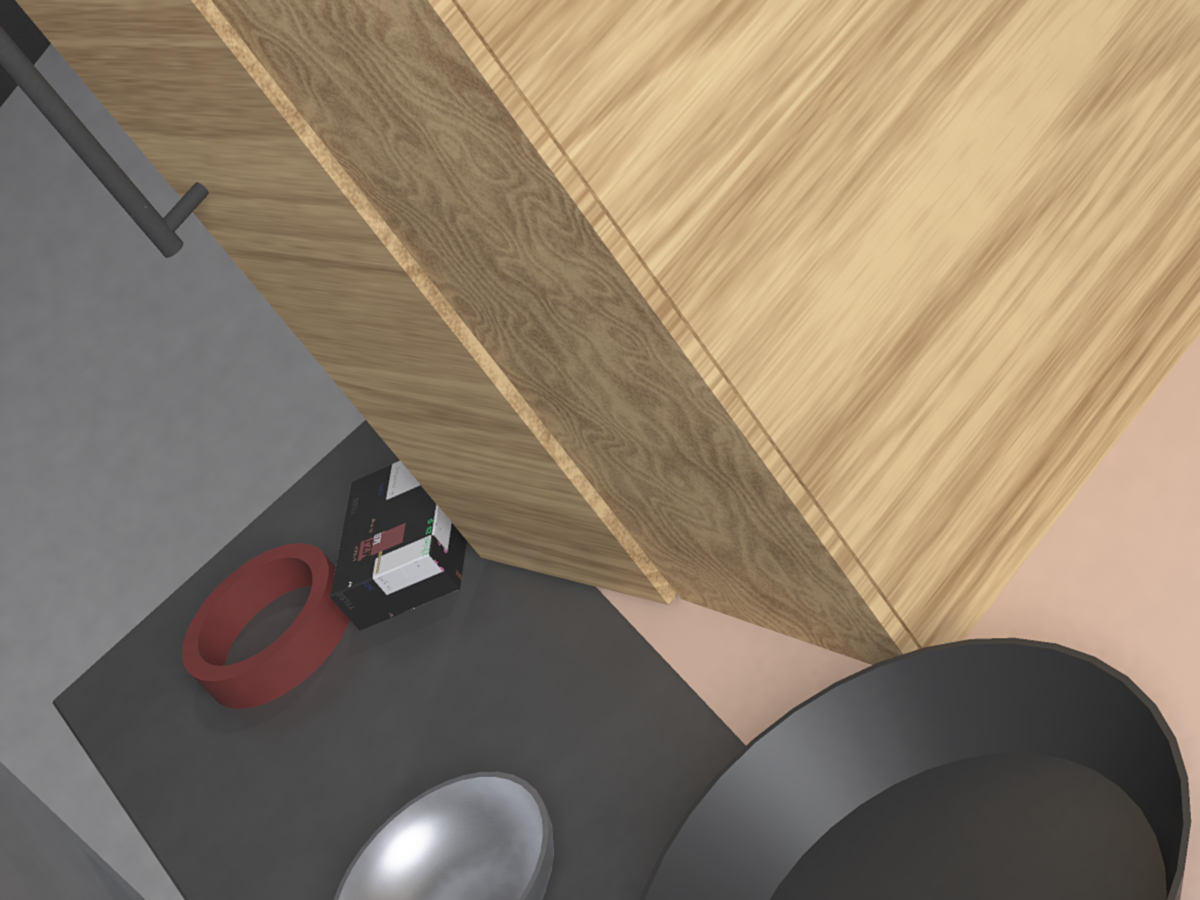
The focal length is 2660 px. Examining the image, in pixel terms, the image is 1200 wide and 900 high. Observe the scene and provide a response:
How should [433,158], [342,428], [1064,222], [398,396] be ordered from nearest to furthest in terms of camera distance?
[433,158] < [1064,222] < [398,396] < [342,428]

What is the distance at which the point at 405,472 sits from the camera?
4.735 feet

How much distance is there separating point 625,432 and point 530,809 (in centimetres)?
18.3

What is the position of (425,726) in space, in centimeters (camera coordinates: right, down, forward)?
(-8.7, 13.8, 132.2)

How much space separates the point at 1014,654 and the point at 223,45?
406mm

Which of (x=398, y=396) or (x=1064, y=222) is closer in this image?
(x=1064, y=222)

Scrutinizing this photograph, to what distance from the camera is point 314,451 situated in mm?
3227

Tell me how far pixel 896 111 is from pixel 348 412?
221.7 centimetres

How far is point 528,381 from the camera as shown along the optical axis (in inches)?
46.52

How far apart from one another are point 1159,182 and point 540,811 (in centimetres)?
39.1

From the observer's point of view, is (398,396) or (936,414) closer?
(936,414)

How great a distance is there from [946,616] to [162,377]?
8.411 ft

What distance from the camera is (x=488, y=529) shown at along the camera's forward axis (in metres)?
1.351

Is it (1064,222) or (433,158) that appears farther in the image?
(1064,222)

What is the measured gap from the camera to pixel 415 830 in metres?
1.234

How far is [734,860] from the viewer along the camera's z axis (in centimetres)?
109.8

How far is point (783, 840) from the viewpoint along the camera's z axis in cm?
110.6

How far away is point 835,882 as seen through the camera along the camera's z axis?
1.085 meters

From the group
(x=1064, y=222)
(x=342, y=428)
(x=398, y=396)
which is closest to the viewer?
(x=1064, y=222)

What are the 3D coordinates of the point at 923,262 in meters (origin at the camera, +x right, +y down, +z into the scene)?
(0.134, -0.078, 1.099)

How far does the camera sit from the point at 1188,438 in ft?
3.818

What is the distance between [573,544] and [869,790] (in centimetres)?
24.3

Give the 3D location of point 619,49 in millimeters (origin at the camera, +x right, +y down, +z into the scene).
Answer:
(7, -149, 988)
